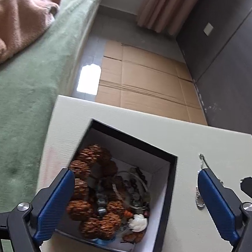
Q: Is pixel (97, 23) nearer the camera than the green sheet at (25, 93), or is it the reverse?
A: the green sheet at (25, 93)
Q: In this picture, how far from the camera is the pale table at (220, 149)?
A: 0.302 m
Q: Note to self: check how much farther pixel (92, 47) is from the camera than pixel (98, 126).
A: 0.895 m
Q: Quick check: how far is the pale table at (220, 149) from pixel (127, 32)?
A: 1.347 m
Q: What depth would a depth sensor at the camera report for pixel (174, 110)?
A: 0.989 m
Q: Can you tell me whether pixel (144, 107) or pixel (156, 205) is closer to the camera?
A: pixel (156, 205)
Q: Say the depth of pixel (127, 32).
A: 1.345 m
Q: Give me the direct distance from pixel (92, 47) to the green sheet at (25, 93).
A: 0.970 m
